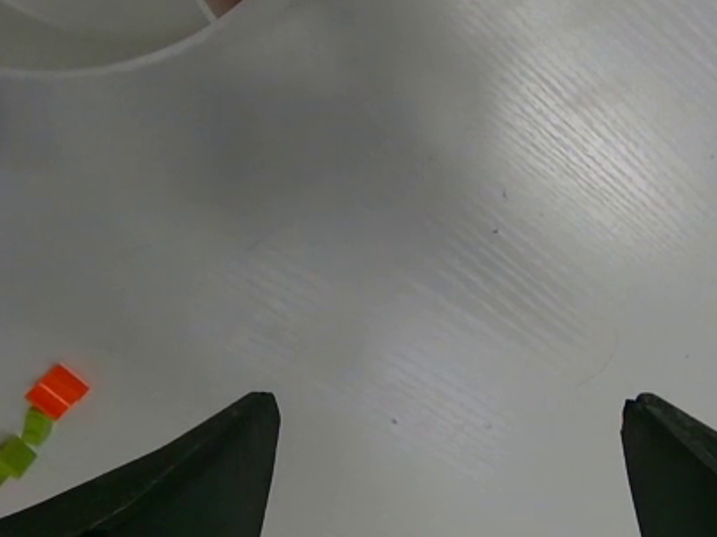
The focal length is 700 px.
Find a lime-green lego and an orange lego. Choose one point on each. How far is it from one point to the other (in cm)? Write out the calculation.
Lime-green lego: pixel (37, 424), depth ≈ 27.9 cm
Orange lego: pixel (62, 389), depth ≈ 27.8 cm
Gap across the image ≈ 1.8 cm
Depth gap = 27.9 - 27.8 = 0.1 cm
Total distance = √(gap across the image² + depth gap²) = √(1.8² + 0.1²) = 1.8 cm
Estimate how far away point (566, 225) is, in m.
0.27
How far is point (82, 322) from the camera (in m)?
0.27
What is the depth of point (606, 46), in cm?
24.5
